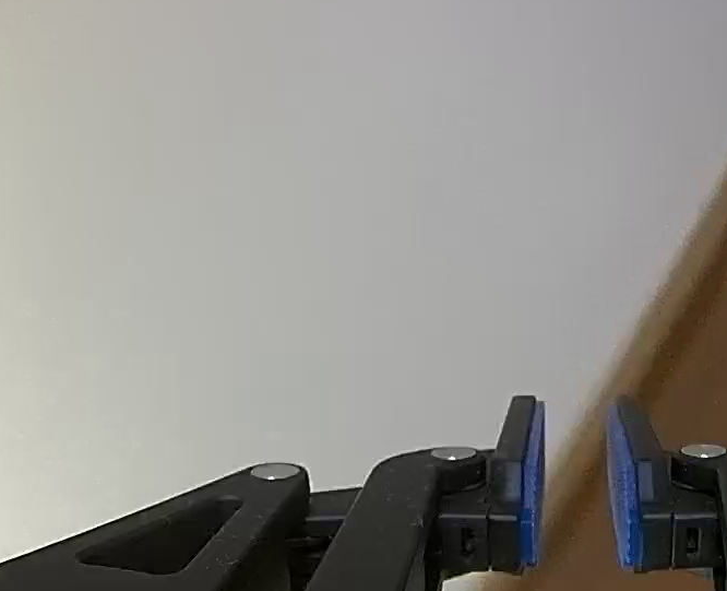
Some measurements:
Input: Tell me the distance from the viewpoint to the point at (486, 285). Answer in a sentence.
Output: Relative to the camera, the point at (486, 285) sits at a depth of 1.83 meters.
Input: Please tell me the depth of the point at (483, 48) as seen from the camera. Answer in a sentence.
Output: The camera sees the point at (483, 48) at a depth of 1.70 meters.
Input: From where this photo was taken, how far away is the point at (622, 340)? Answer in a sentence.
Output: From the viewpoint of this photo, the point at (622, 340) is 1.90 meters away.
Input: Distance of the point at (622, 340) relative to the point at (203, 365)? Answer in a sentence.
Output: The segment joining the point at (203, 365) and the point at (622, 340) has a length of 0.99 meters.
Input: how far is it the point at (483, 48) to the point at (309, 119)
Answer in a sentence.
Output: The distance separating the point at (483, 48) and the point at (309, 119) is roughly 0.41 meters.
Input: How much distance separates the camera from the point at (522, 161)? Answer in a sentence.
Output: The point at (522, 161) has a depth from the camera of 1.77 meters.
Input: What's the z-distance of the point at (203, 365) from the camera? Answer in a sentence.
Output: The point at (203, 365) is at a depth of 1.80 meters.
